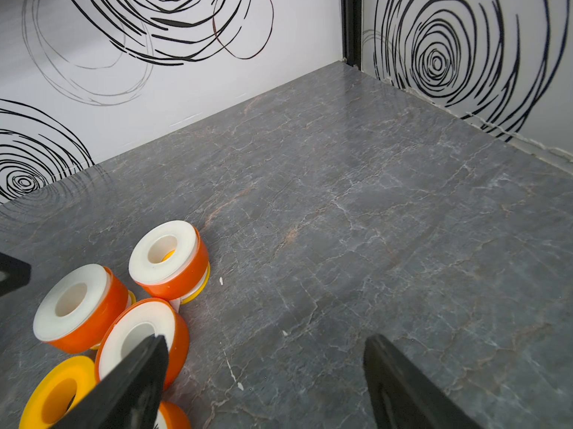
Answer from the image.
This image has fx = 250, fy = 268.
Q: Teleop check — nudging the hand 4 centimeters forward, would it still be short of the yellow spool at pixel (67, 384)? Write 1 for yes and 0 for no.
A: 1
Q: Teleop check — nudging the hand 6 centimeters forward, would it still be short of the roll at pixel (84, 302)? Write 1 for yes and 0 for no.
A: 1
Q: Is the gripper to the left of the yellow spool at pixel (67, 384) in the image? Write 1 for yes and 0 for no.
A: 0
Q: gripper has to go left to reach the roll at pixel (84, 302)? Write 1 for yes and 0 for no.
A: 1
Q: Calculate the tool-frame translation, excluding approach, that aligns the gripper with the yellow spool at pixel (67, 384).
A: left: 16.5 centimeters and down: 13.0 centimeters
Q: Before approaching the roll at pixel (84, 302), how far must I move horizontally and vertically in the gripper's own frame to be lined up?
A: left: 16.3 centimeters and down: 8.5 centimeters
